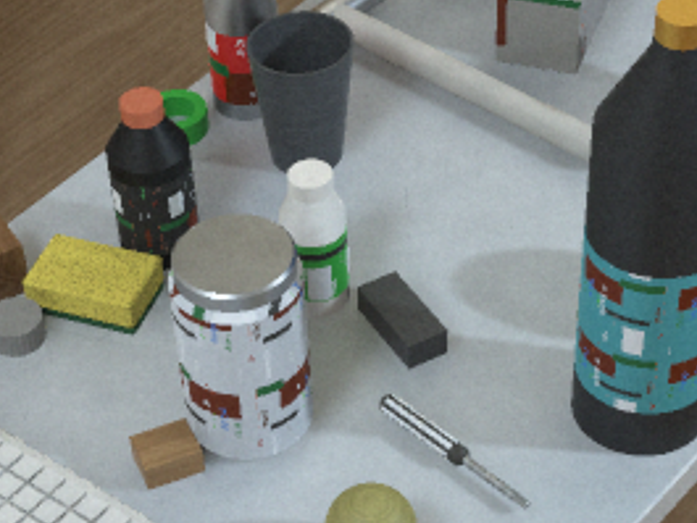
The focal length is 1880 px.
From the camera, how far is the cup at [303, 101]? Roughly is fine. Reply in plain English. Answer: Close to 1.4 m.
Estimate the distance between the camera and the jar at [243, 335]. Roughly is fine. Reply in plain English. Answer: Its depth is about 1.1 m.
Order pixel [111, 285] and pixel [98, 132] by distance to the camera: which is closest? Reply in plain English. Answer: Pixel [111, 285], by the look of it.
